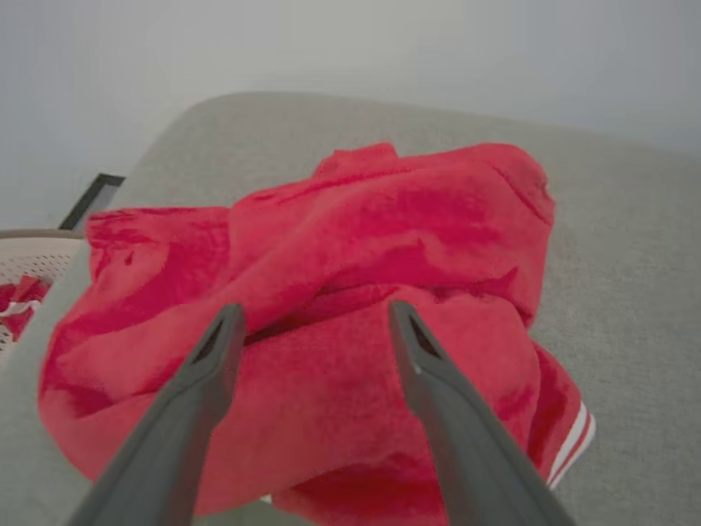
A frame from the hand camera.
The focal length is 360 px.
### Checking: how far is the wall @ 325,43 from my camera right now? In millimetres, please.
422 mm

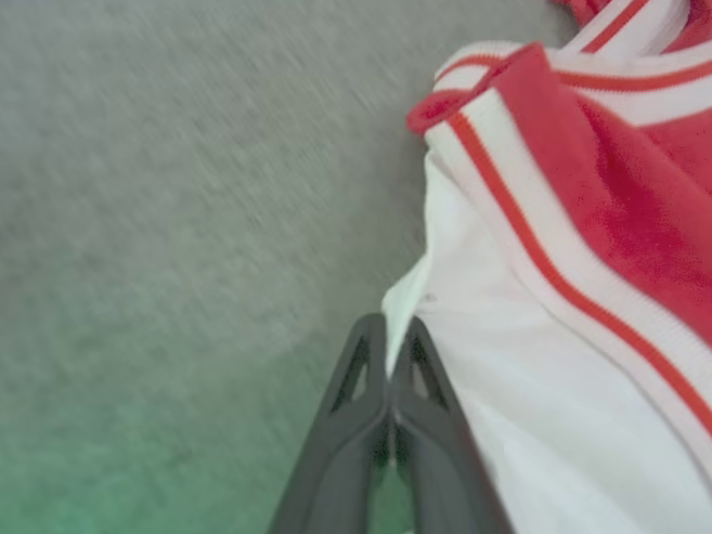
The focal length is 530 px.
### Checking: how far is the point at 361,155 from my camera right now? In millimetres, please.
154 mm

